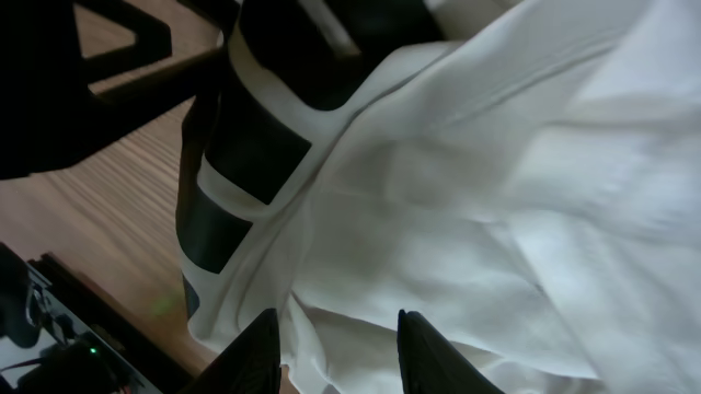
I'd like the distance from the camera to the point at (x=205, y=363). Give it in inches. A rough figure will do.
Answer:
12
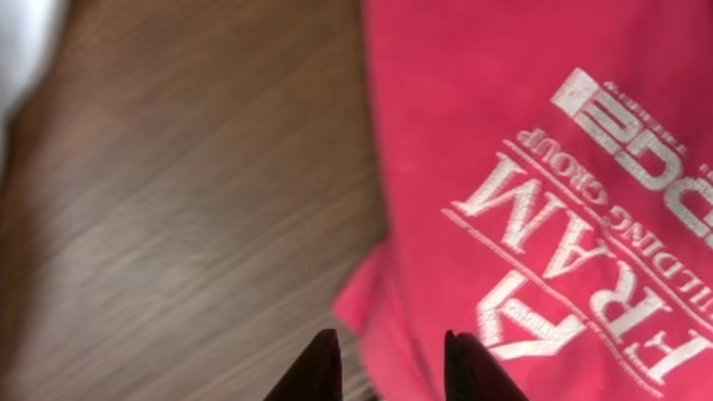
I'd like the distance from the camera to the red T-shirt located at (x=617, y=24). Give it in inches. A rough figure will do.
Answer:
6
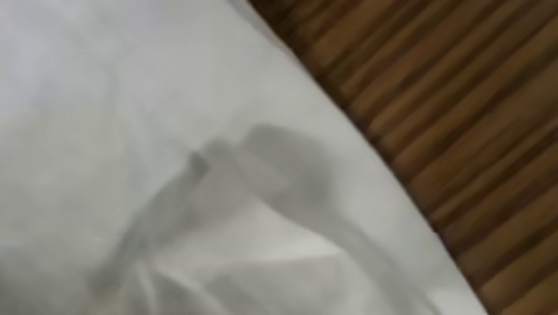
I'd like the distance from the camera to the point at (x=399, y=246). Give it in inches. A rough figure will do.
Answer:
5
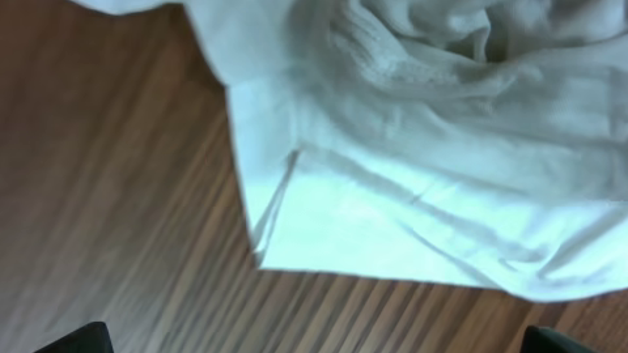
I'd like the distance from the camera to the point at (x=240, y=239). Give it in inches. A rough figure will do.
Answer:
6
